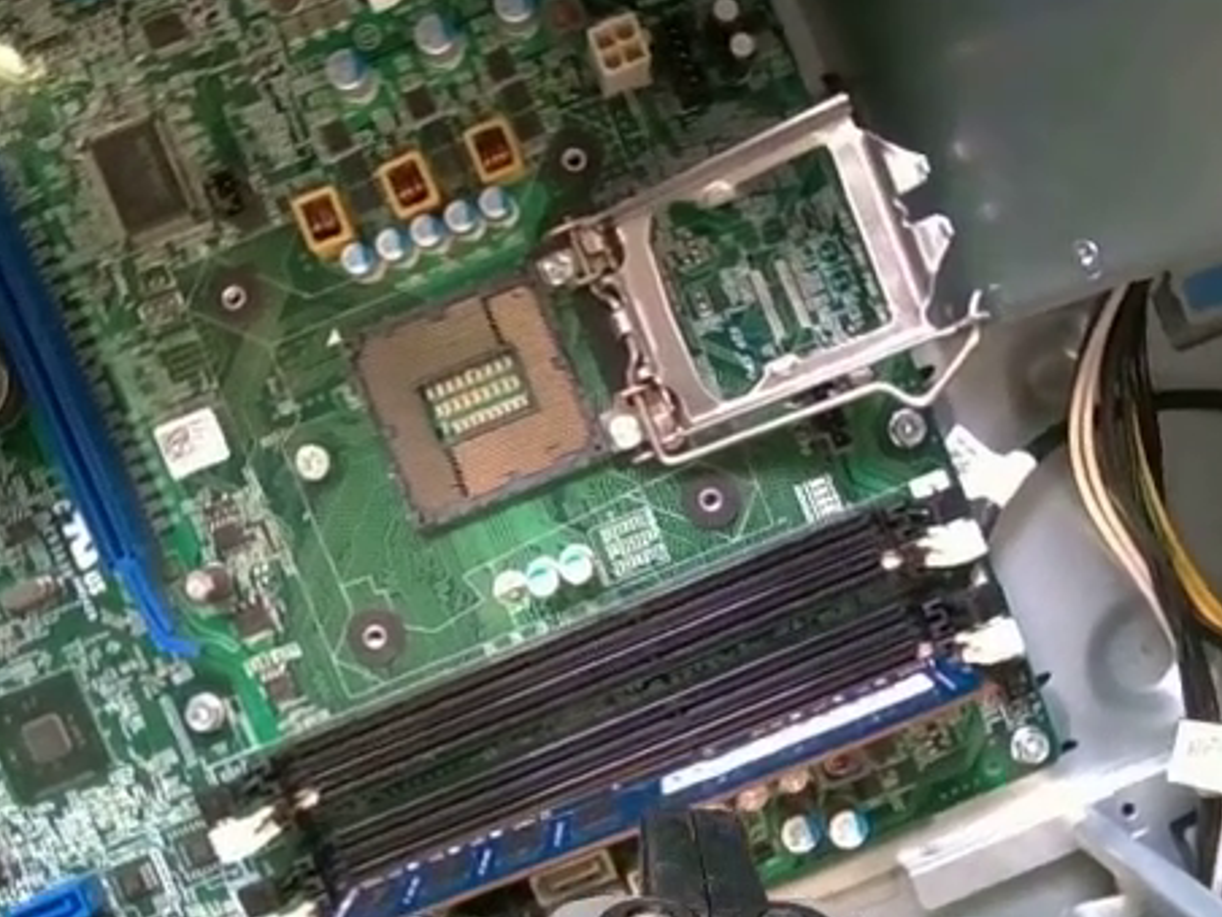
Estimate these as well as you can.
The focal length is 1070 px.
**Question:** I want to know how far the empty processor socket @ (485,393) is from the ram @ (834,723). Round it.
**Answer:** approximately 9 cm

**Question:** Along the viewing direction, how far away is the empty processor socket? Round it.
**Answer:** approximately 22 cm

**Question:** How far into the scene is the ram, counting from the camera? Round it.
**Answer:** approximately 19 cm

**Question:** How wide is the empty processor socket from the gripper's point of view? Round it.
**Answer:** approximately 4 cm

